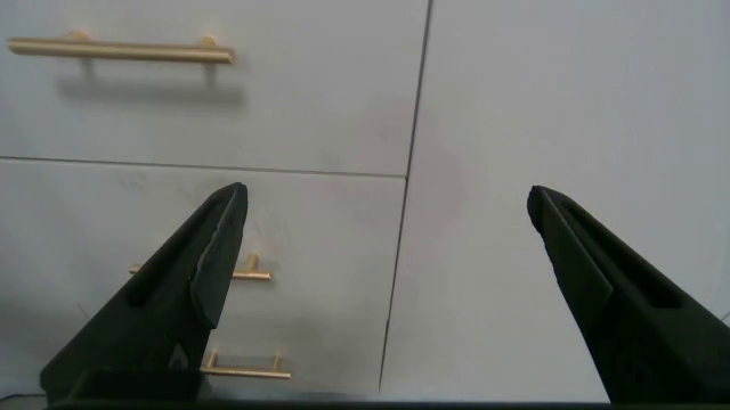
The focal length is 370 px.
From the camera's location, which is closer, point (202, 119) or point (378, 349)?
point (202, 119)

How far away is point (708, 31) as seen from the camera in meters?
0.234

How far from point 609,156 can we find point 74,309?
598 millimetres

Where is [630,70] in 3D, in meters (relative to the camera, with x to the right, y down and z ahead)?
(0.181, -0.090, 0.250)

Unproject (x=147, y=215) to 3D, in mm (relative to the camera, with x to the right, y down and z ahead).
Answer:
(-201, 12, 345)

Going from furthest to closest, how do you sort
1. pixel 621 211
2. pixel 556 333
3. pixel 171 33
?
pixel 556 333 → pixel 621 211 → pixel 171 33

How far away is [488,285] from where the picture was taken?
0.418 meters

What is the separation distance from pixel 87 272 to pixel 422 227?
365mm

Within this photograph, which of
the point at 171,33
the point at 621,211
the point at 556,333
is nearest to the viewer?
the point at 171,33

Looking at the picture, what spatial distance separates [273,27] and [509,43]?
152mm

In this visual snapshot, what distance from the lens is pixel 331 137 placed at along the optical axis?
0.289 metres

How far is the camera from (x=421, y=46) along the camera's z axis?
0.793 ft

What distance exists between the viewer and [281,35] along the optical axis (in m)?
0.239

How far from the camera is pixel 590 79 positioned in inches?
10.04

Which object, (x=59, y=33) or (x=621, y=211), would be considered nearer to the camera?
(x=59, y=33)

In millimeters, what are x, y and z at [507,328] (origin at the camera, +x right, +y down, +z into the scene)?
(187, 164, 484)

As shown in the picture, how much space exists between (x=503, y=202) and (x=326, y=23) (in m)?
0.212

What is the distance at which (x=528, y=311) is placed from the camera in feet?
1.496

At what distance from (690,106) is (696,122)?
1.8cm

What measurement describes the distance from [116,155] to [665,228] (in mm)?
499

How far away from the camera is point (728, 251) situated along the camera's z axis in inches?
14.91

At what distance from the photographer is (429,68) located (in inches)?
9.92
